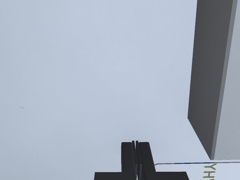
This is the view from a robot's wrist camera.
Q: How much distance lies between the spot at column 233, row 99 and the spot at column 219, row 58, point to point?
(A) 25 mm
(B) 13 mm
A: B
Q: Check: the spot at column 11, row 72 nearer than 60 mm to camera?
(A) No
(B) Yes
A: A
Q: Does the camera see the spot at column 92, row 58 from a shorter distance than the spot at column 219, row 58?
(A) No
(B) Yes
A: A
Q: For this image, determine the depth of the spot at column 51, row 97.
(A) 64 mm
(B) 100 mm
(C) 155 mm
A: B
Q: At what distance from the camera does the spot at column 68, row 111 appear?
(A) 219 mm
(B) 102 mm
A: B
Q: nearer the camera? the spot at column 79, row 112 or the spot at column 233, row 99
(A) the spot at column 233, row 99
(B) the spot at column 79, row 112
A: A
